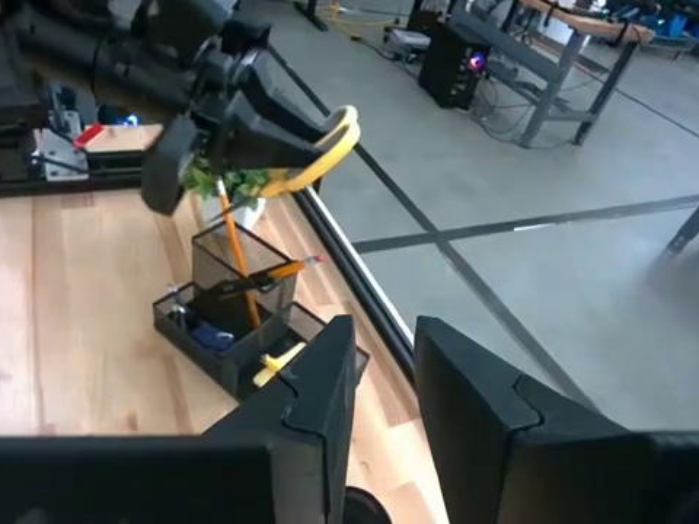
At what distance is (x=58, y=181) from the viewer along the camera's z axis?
0.625 m

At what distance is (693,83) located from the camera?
5123 millimetres

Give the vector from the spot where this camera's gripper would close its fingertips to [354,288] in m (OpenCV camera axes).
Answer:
(-0.004, 0.017, 0.501)

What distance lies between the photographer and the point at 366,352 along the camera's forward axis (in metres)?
0.513

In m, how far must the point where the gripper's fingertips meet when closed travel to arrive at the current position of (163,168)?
0.214

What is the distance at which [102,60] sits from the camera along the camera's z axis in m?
0.294

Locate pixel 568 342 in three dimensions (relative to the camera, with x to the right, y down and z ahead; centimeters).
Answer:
(85.1, 31.4, 184.3)

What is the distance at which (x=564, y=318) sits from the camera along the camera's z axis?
6.412ft

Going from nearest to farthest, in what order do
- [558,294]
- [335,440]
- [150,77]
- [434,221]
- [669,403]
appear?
[335,440] < [150,77] < [669,403] < [558,294] < [434,221]

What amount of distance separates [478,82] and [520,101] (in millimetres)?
365

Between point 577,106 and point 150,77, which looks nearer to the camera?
point 150,77

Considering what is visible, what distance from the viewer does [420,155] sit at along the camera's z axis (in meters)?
2.813

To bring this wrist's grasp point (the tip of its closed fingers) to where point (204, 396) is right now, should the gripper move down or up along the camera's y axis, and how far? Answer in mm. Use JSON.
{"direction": "down", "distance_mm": 113}

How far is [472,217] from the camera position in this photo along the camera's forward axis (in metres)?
2.402

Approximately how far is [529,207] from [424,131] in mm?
881

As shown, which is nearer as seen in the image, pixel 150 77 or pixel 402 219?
pixel 150 77

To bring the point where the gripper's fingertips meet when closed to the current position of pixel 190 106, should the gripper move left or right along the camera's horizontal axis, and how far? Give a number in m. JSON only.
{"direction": "left", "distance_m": 0.111}

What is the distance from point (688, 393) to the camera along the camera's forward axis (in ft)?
5.770

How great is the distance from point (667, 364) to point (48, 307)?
211.2 centimetres

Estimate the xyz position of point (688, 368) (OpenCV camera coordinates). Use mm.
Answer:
(1338, 423, 1864)

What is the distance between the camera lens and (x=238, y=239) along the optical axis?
0.497 metres

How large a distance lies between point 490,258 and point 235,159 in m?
1.969

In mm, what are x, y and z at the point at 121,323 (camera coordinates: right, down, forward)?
(-242, 66, 501)

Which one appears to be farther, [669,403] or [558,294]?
[558,294]

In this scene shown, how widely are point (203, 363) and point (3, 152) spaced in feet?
1.249

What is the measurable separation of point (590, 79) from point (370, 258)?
2642 millimetres

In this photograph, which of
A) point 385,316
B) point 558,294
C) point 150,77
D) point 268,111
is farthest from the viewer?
point 558,294
